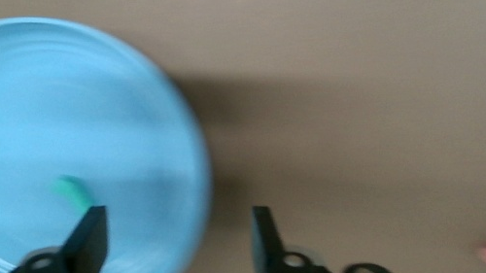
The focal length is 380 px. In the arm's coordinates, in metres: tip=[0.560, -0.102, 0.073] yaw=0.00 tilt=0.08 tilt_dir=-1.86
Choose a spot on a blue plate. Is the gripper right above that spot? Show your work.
Blue plate: at (17, 105)
Spot straight below the gripper: (187, 166)
Offset right in the image ≈ -0.109 m
Offset up in the image ≈ 0.035 m
Image right, in the arm's axes = (cos(yaw), sin(yaw)) = (cos(0.00), sin(0.00)) = (1.000, 0.000)
Image up, in the arm's axes = (-sin(yaw), cos(yaw)) = (0.000, 1.000)
Move = offset right × image right + offset up × image up = -0.109 × (1.000, 0.000) + 0.035 × (0.000, 1.000) = (-0.109, 0.035) m
Goal = tip + move = (0.560, -0.102) + (-0.109, 0.035) = (0.451, -0.067) m
Distance to move = √((-0.109)² + 0.035²) = 0.114 m
Lined up (within 0.02 m)? 0.114 ≥ 0.02, so no
